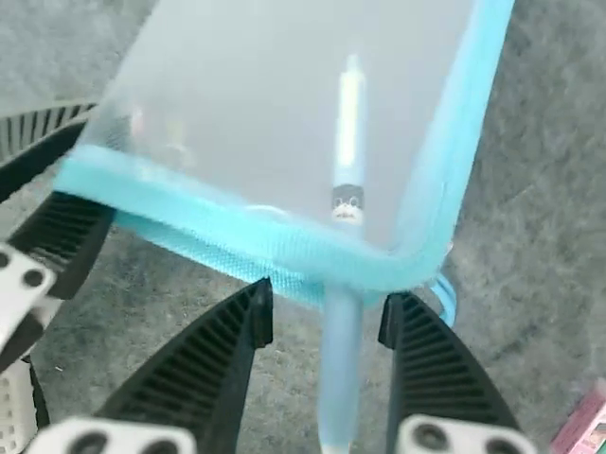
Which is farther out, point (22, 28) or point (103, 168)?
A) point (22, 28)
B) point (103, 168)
A)
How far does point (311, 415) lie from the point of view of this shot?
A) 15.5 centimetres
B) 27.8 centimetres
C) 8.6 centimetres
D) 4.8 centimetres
B)
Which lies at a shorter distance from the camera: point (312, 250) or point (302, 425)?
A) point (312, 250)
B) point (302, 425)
A)
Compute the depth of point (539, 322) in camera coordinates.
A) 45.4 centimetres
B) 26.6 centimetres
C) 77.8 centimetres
B)
